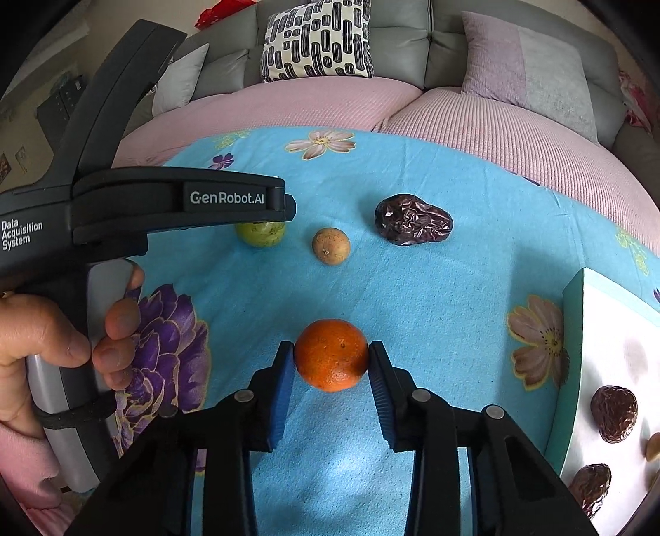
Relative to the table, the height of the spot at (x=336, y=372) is 0.023 metres.
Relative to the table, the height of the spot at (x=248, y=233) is 0.017 metres.
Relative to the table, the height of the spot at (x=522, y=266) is 0.000 metres.
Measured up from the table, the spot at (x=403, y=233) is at 0.016 metres.
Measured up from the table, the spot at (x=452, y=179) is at 0.000 metres.
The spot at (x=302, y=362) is 0.025 metres above the table.
